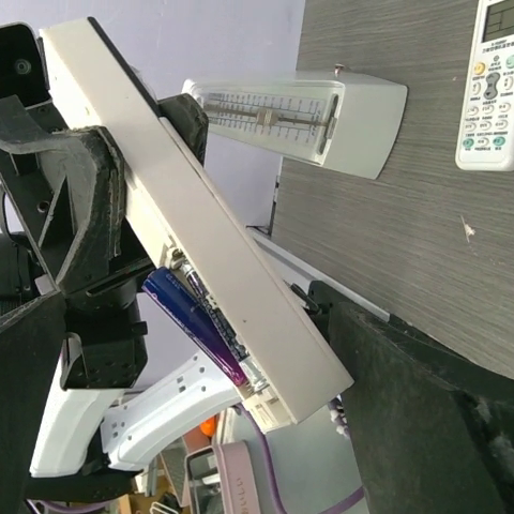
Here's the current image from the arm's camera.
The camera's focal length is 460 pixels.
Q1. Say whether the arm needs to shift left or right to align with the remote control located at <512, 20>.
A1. Confirmed: right.

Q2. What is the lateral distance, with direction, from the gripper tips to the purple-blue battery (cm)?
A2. Estimate: 1.0cm left.

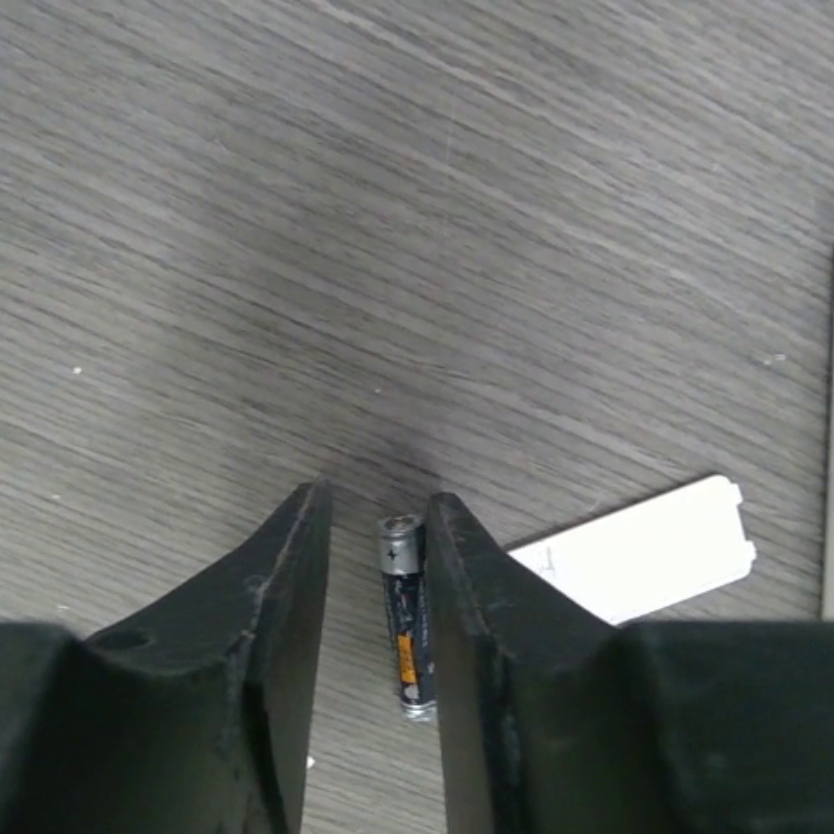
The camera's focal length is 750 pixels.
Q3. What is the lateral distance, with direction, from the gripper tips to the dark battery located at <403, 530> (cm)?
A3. Estimate: 0.6cm right.

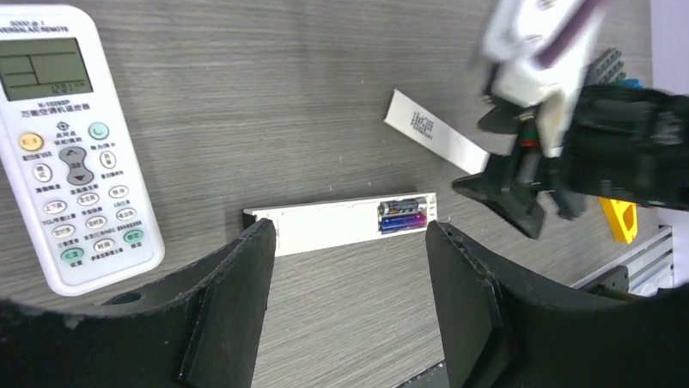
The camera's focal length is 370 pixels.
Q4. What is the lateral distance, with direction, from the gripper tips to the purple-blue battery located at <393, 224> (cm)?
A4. Estimate: 2.5cm right.

